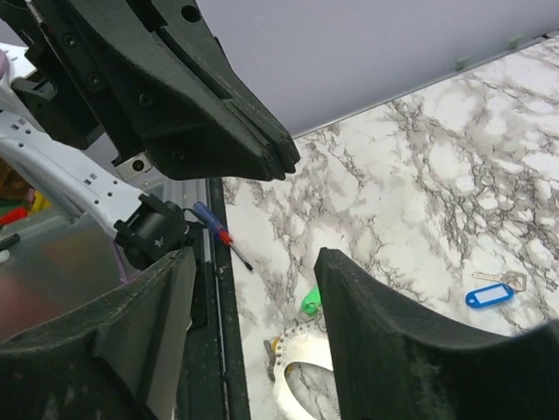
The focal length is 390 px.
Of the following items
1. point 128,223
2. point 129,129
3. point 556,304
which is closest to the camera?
point 129,129

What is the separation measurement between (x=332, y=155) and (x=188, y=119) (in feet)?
1.754

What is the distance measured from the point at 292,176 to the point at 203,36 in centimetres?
51.7

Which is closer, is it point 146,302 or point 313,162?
point 146,302

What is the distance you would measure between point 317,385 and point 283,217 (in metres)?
0.261

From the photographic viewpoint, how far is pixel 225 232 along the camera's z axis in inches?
24.35

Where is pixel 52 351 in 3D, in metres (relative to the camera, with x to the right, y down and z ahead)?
(-0.033, 0.021, 0.056)

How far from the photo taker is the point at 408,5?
0.676 m

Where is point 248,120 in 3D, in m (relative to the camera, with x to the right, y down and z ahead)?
(-0.012, -0.033, 0.145)

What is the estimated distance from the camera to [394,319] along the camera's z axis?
0.079m

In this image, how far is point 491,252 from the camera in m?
0.466

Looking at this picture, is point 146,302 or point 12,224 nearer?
point 146,302

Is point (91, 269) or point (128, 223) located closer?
point (128, 223)

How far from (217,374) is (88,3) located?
431 mm

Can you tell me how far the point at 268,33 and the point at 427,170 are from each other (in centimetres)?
35.0

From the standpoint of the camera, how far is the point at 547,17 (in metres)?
0.738

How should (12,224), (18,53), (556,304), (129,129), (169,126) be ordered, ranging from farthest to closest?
1. (12,224)
2. (556,304)
3. (18,53)
4. (129,129)
5. (169,126)

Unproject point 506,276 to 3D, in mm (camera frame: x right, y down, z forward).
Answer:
(254, 75, 440)

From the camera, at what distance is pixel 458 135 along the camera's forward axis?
0.611 m

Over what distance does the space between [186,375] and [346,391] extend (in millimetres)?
436

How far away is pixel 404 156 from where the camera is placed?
0.620m

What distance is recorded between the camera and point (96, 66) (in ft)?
0.563

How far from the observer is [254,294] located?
53.8cm
